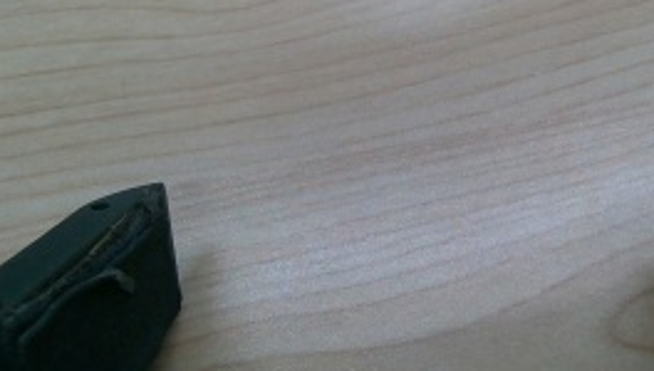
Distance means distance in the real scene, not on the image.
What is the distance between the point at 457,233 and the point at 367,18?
0.181 feet

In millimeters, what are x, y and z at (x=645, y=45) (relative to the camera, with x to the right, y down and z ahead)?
(71, -31, 113)

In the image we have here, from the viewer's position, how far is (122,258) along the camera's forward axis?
0.240 ft

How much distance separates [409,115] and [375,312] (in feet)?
0.137

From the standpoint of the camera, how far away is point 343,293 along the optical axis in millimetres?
97

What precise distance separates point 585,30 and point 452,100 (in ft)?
0.120

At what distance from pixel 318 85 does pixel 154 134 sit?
1.39 inches

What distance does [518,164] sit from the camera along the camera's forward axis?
10.4cm

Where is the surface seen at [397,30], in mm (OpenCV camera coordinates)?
(16, -35, 121)

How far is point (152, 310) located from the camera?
81mm

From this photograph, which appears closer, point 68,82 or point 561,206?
point 561,206

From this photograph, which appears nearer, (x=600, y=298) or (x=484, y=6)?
(x=600, y=298)

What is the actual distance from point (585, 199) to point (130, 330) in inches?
3.23

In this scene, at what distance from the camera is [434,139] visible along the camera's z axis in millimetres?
108

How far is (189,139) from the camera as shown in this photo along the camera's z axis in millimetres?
114

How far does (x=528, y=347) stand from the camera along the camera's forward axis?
8.9 centimetres

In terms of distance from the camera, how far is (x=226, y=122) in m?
0.115

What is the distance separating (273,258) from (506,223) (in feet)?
0.145

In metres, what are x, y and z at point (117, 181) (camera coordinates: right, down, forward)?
(-0.041, -0.001, 0.112)

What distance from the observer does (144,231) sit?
78mm

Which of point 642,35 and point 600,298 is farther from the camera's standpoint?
point 642,35
